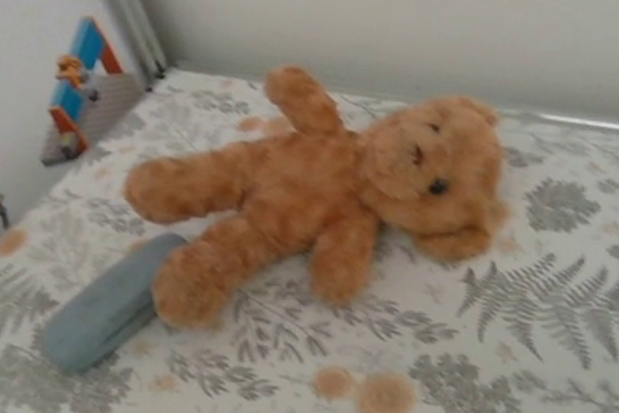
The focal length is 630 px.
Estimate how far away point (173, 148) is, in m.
0.739
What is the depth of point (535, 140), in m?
0.583
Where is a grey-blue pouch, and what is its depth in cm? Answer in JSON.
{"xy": [111, 302], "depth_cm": 54.6}
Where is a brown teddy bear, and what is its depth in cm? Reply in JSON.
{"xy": [315, 199], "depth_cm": 52.2}
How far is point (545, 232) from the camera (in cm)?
51.1
